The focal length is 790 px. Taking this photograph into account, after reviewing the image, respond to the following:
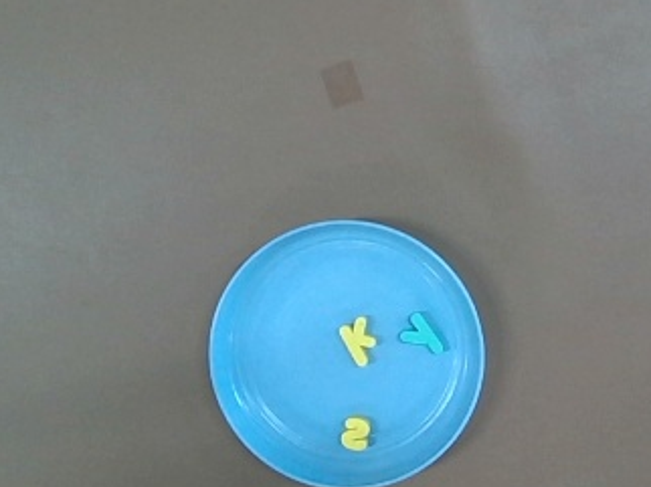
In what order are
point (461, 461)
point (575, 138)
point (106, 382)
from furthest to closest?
point (106, 382) → point (461, 461) → point (575, 138)

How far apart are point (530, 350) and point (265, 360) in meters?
0.197

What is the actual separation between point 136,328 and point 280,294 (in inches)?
4.49

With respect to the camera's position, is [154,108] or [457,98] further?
[154,108]

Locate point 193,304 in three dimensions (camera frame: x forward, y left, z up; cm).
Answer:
(60.8, 9.7, -4.5)

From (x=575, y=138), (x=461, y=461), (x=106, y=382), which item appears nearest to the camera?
(x=575, y=138)

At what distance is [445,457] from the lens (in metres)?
0.586

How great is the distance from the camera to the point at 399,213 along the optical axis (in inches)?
22.68

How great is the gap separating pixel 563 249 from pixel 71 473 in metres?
0.412

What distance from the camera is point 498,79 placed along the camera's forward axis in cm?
55.4

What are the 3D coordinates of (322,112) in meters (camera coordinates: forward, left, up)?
(0.578, 0.001, 0.095)

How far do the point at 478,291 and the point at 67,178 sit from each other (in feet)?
1.033

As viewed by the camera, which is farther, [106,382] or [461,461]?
[106,382]

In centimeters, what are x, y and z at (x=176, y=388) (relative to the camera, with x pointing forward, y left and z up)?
(61.6, 11.0, -11.0)

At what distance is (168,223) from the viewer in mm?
605

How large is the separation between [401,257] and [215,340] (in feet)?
0.478

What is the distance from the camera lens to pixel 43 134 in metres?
0.614

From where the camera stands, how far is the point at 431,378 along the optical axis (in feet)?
1.892

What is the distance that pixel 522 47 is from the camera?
0.549 metres

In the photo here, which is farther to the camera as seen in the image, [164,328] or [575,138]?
[164,328]

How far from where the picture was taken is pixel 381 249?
0.573 m

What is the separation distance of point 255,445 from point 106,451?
4.94 inches

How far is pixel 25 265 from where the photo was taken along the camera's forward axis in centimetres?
62.6
